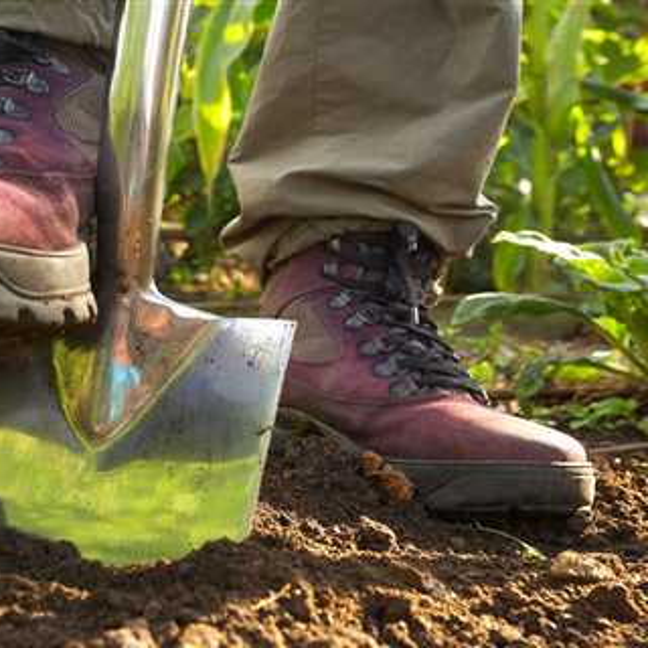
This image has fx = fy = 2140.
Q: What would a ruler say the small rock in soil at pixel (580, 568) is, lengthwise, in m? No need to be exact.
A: approx. 0.04 m
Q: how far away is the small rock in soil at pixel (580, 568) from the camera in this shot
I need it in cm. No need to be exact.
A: approx. 118 cm
